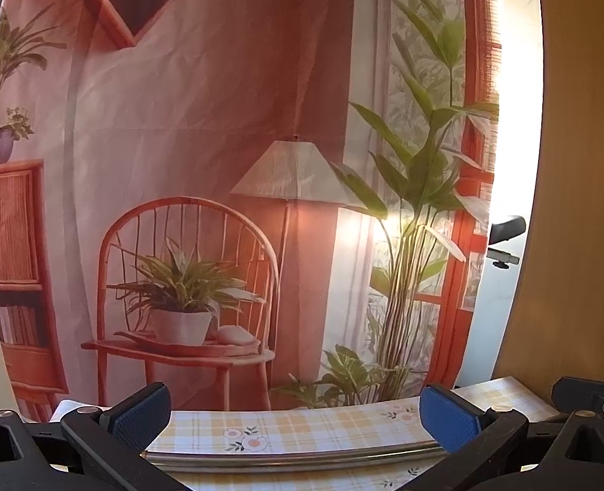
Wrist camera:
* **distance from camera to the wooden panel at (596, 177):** 608 mm
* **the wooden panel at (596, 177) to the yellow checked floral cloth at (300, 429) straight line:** 740 mm
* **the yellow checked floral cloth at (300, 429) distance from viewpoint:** 565 mm
